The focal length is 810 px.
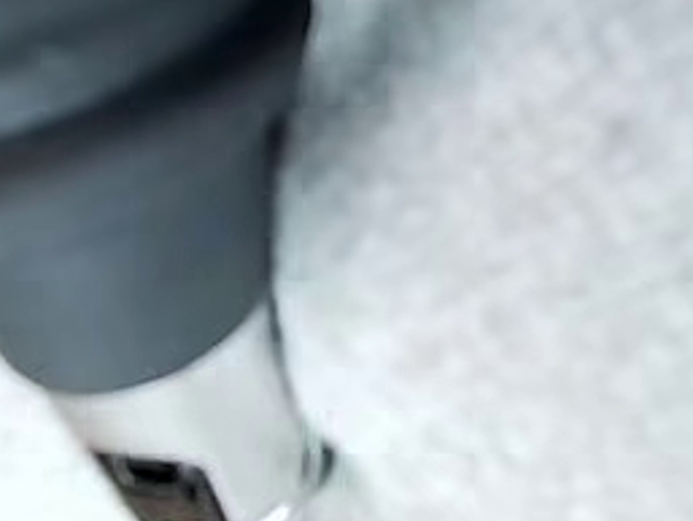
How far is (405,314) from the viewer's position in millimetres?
66

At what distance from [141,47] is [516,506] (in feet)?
0.14

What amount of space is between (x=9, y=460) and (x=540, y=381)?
64 millimetres

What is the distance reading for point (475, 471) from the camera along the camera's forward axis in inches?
2.49

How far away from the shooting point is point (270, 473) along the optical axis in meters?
0.08

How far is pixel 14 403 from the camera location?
87 mm

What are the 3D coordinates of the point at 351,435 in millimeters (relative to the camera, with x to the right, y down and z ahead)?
(0, 15, 71)

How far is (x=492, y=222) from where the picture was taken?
6.1 cm

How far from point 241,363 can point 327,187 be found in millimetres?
18

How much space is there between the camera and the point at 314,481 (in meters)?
0.08

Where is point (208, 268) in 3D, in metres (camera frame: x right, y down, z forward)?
(-0.012, 0.001, 0.068)

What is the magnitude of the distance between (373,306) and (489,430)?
0.044 feet

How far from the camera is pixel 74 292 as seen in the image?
6.5 centimetres

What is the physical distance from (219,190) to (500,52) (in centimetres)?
2.4

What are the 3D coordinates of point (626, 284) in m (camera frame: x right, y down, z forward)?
(0.019, 0.002, 0.056)

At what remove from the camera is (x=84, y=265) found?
63 millimetres

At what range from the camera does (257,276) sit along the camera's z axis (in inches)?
2.82

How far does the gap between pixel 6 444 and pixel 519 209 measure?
0.215 feet
